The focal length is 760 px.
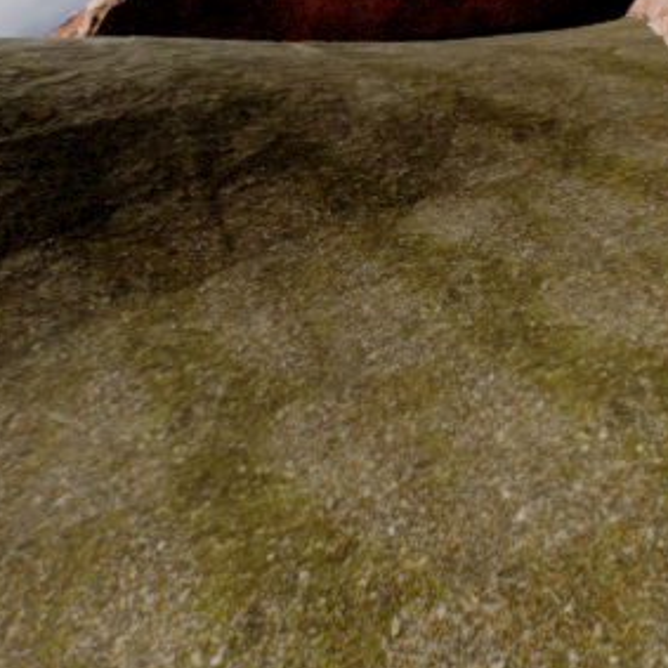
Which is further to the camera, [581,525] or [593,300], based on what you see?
[593,300]

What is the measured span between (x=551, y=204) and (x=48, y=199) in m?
7.59

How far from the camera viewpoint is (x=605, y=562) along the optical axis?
496 cm

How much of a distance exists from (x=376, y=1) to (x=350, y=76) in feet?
36.9

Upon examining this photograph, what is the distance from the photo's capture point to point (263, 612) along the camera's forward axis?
5788 millimetres

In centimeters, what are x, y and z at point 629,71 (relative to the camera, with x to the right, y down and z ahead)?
(553, -490, 1298)

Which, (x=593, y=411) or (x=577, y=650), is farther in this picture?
(x=593, y=411)

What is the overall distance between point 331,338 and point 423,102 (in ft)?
20.0

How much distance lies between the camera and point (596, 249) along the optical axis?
868cm

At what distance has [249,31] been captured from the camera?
75.0 feet

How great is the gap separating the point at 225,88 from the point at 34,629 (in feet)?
32.8

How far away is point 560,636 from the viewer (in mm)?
4631

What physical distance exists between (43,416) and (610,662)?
6734mm

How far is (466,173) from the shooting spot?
11.2 meters

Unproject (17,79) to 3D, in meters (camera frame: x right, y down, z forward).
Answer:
(-6.05, -5.02, 14.88)

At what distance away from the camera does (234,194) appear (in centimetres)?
1163

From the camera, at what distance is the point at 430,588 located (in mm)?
5386

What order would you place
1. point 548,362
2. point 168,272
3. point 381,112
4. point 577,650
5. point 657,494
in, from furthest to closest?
point 381,112, point 168,272, point 548,362, point 657,494, point 577,650

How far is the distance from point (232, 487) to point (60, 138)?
27.0 feet

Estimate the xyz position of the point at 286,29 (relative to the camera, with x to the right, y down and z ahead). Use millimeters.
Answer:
(-1498, -9668, 22971)

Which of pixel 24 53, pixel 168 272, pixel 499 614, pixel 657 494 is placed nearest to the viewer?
pixel 499 614

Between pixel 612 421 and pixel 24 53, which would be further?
pixel 24 53

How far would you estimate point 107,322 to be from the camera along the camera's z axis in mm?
10313
